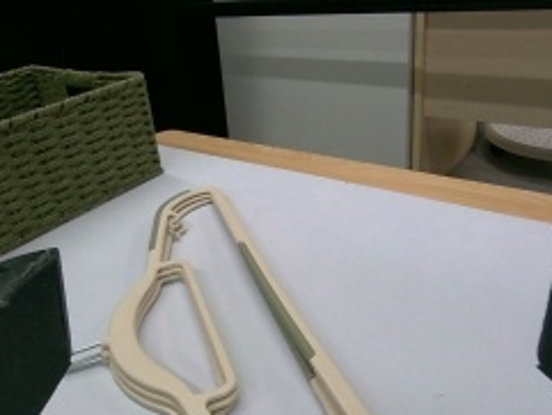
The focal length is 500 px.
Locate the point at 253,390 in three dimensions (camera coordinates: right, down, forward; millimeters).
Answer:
(-14, 110, 293)

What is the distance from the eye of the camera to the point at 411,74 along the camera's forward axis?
4.963 ft

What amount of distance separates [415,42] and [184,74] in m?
0.699

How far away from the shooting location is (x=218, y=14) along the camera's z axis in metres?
1.539

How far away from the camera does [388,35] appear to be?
149.4 cm

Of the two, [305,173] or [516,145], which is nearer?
[305,173]

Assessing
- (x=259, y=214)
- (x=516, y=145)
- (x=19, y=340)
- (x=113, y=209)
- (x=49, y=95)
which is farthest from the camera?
(x=516, y=145)

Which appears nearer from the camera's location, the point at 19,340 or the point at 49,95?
the point at 19,340

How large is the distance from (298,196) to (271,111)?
4.316ft

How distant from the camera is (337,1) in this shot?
123.8cm

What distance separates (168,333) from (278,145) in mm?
1529

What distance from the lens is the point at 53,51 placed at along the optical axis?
3.884ft

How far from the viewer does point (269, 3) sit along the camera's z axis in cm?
138.7

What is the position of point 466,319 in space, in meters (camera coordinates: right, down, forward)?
(0.125, 0.075, 0.330)

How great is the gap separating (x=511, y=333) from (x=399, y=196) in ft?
0.668

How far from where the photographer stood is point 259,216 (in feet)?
1.596

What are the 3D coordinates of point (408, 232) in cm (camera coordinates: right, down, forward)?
(11.4, 2.2, 43.3)

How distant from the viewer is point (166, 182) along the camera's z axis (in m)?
0.587

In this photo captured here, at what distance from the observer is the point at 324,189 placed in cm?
52.7

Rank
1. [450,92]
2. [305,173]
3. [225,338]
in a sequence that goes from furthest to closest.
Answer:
[450,92] > [305,173] > [225,338]

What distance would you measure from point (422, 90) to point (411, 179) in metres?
1.074

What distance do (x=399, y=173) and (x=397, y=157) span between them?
1092mm
